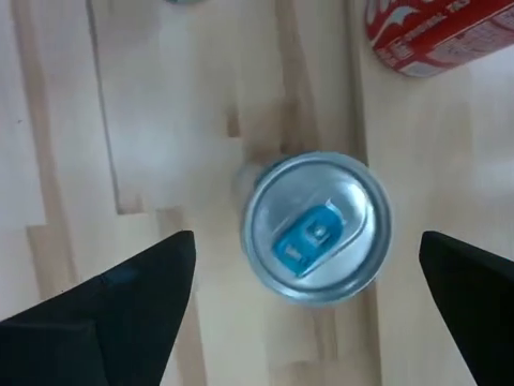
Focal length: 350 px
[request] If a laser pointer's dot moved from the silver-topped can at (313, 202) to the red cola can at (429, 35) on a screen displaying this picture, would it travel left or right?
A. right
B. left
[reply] A
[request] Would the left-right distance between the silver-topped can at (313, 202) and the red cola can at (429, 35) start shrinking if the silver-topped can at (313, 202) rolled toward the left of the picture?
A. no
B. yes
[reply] A
